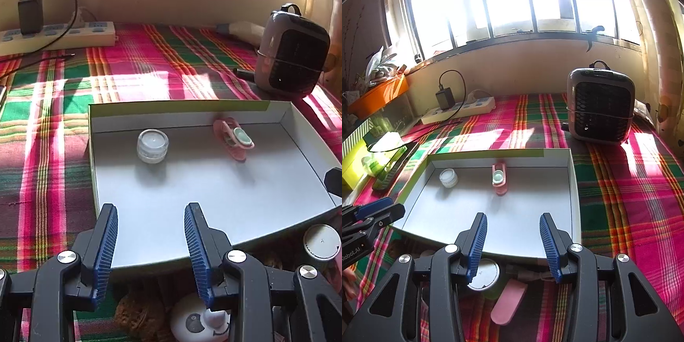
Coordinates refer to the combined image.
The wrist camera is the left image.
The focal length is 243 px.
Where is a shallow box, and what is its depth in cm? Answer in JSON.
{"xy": [300, 132], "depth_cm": 25.3}
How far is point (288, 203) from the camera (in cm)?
20.0
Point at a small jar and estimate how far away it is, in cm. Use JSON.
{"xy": [152, 145], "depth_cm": 20.7}
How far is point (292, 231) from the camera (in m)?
0.15
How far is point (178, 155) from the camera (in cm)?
22.6
